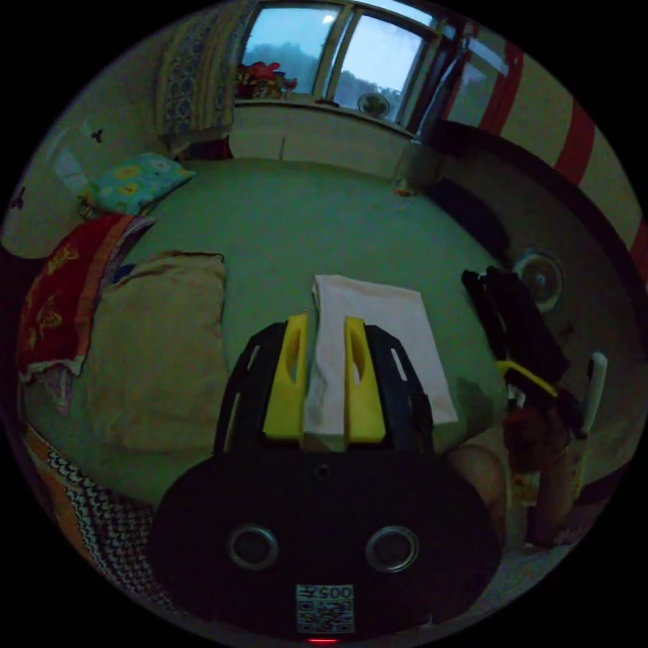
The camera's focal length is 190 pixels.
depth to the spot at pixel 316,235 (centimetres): 62
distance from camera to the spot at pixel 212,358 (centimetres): 33
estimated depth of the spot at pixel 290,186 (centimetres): 86
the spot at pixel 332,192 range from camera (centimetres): 91
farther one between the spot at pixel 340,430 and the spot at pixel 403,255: spot at pixel 403,255
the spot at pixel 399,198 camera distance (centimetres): 115
